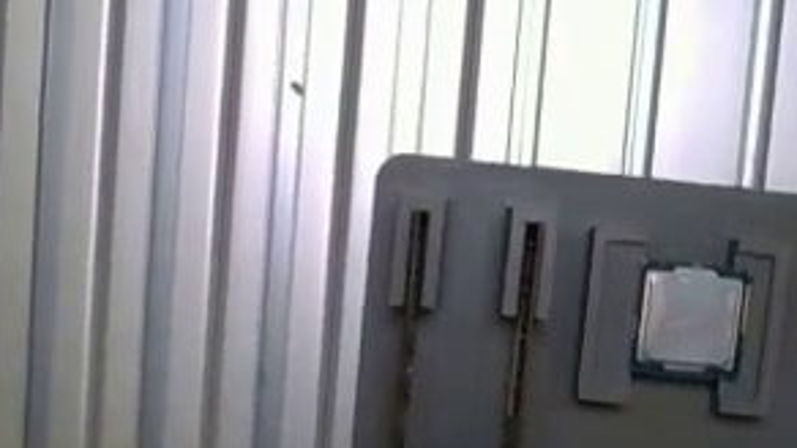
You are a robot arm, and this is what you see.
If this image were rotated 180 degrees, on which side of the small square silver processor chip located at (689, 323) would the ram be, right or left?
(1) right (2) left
(1)
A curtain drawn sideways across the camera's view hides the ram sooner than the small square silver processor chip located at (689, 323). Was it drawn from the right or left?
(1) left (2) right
(1)
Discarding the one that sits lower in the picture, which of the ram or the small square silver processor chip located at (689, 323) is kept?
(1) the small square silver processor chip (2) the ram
(1)
